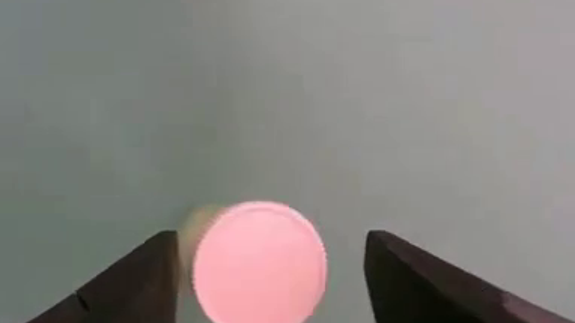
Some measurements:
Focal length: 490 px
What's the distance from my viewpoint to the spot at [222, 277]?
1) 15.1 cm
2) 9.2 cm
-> 2
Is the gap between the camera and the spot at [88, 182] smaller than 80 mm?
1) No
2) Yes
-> 1
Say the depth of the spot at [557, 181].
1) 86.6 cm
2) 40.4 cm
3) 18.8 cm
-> 3
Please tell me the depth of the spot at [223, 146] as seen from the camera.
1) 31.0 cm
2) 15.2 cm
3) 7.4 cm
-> 2
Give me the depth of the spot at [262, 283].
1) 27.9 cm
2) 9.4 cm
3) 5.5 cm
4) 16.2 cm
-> 2
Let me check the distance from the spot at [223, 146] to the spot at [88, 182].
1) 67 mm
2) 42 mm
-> 2
